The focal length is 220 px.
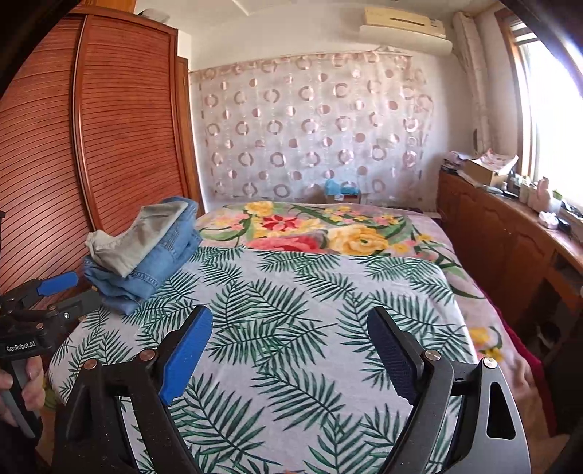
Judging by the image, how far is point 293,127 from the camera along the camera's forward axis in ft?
6.406

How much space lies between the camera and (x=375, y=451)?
175 millimetres

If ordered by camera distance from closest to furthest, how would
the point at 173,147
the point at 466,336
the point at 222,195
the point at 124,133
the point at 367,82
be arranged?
the point at 466,336
the point at 124,133
the point at 173,147
the point at 367,82
the point at 222,195

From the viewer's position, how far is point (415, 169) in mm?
1906

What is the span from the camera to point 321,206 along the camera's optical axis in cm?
158.8

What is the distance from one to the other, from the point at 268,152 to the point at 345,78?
1.032 m

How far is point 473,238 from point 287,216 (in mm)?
1414

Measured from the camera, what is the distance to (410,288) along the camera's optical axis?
0.426 meters

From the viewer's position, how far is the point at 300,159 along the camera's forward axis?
209.8cm

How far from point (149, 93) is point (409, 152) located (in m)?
2.115

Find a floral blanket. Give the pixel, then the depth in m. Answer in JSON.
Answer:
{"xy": [309, 230], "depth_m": 1.268}

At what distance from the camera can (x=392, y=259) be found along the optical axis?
0.521 metres

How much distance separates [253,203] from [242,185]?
0.814 m

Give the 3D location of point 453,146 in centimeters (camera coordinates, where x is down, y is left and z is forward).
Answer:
(-106.6, -162.7, 167.9)

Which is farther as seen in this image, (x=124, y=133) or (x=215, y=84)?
(x=215, y=84)

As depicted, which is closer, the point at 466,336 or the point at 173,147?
the point at 466,336

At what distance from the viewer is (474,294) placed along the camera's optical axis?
2.295ft

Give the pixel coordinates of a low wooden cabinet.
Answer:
(510,233)

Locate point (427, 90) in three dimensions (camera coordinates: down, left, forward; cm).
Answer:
(-151.8, -129.9, 147.2)
